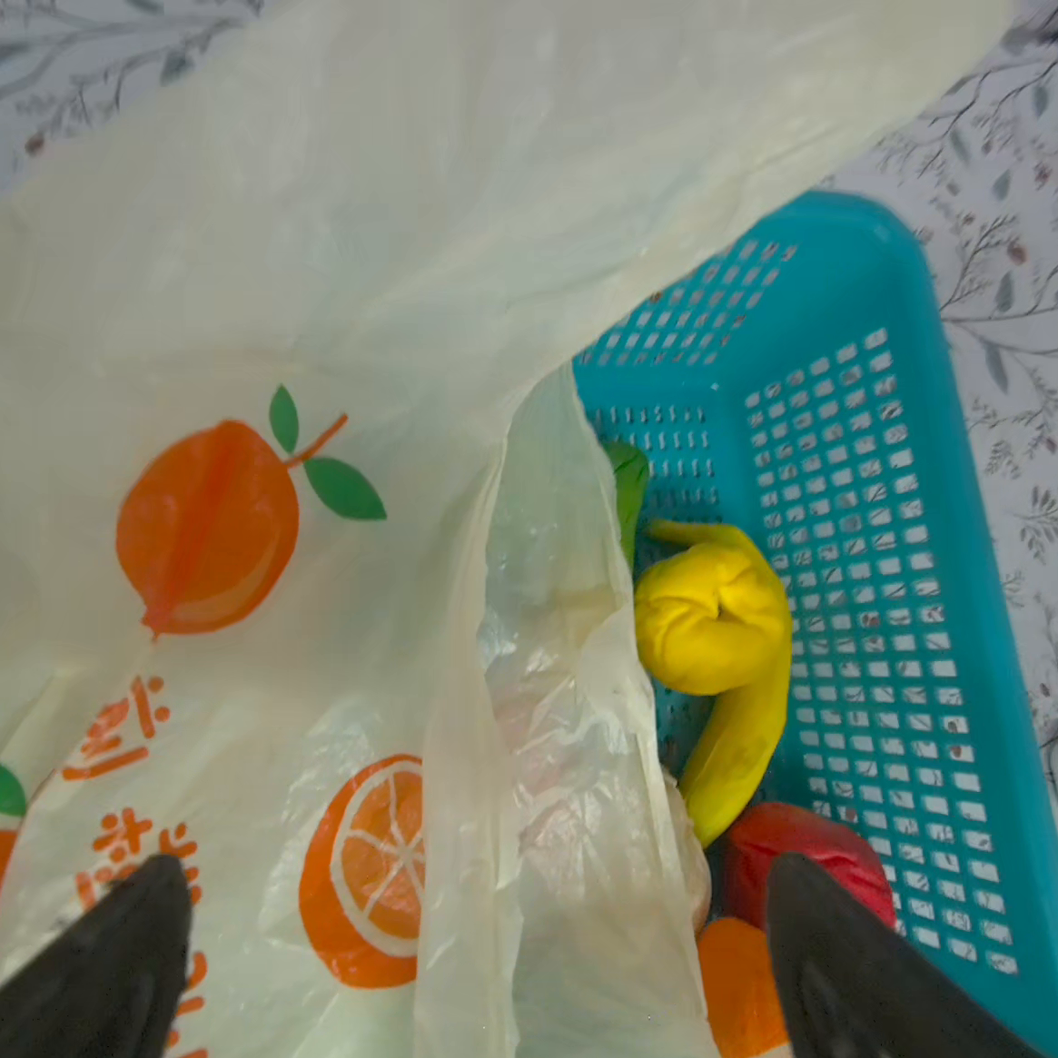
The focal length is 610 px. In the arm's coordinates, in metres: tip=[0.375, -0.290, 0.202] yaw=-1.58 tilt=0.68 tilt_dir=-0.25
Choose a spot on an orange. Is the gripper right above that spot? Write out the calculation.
Orange: at (361, 887)
Where the gripper would land: (431, 795)
Offset right in the image ~ -0.018 m
Offset up in the image ~ -0.022 m
Image right, in the arm's axes = (cos(yaw), sin(yaw)) = (cos(-1.58), sin(-1.58)) = (-0.009, -1.000)
Image up, in the arm's axes = (-sin(yaw), cos(yaw)) = (1.000, -0.009)
Move = offset right * image right + offset up * image up = -0.018 * (-0.009, -1.000) + (-0.022) * (1.000, -0.009) = (-0.022, 0.018) m
Goal = tip + move = (0.375, -0.290) + (-0.022, 0.018) = (0.353, -0.272) m
Distance to move = sqrt((-0.022)**2 + 0.018**2) = 0.028 m
Lined up (within 0.02 m)? 0.028 >= 0.02, so no
